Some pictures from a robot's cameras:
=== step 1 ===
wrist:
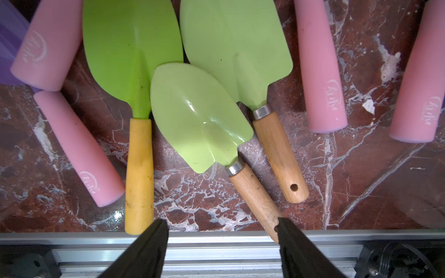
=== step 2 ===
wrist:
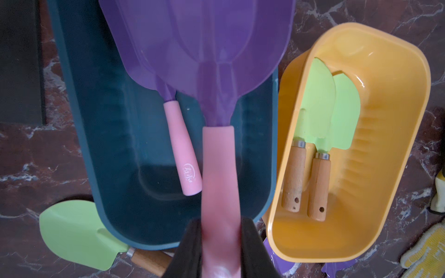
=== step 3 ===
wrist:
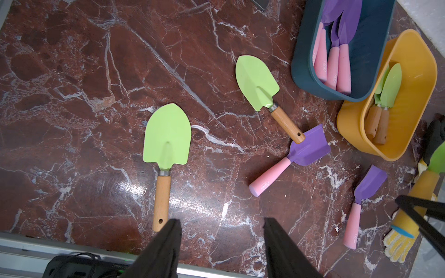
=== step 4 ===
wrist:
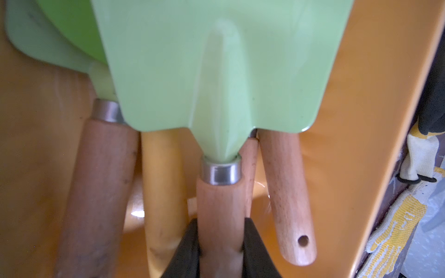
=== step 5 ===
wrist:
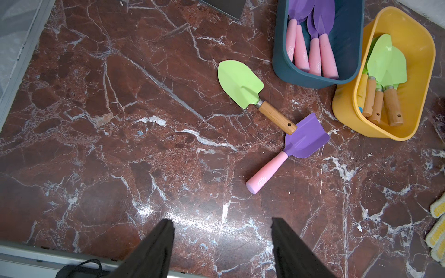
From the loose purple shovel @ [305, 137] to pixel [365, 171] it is 181 millimeters.
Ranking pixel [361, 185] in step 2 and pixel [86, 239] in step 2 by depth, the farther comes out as pixel [361, 185] in step 2.
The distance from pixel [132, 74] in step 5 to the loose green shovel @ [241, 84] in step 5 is 206 millimeters.
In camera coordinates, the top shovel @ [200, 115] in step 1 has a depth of 144 millimeters.
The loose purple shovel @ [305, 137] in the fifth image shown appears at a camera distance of 332 millimeters.
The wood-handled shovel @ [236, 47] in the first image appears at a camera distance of 129 millimeters.
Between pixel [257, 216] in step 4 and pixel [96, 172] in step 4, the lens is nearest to pixel [96, 172] in step 4.
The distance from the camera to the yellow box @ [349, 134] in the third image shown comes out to 346 millimeters.
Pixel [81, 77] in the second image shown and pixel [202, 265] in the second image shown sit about 149 millimeters from each other.
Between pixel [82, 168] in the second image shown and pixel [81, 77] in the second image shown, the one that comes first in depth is pixel [81, 77] in the second image shown.
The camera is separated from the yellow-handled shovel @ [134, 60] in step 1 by 130 millimeters.
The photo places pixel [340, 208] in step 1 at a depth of 191 millimeters.
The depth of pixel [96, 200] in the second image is 131 millimeters.
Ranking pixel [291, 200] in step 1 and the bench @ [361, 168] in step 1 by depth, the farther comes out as the bench @ [361, 168] in step 1.
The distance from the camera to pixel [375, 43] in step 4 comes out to 75 millimeters.
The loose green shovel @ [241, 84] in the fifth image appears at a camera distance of 321 millimeters.
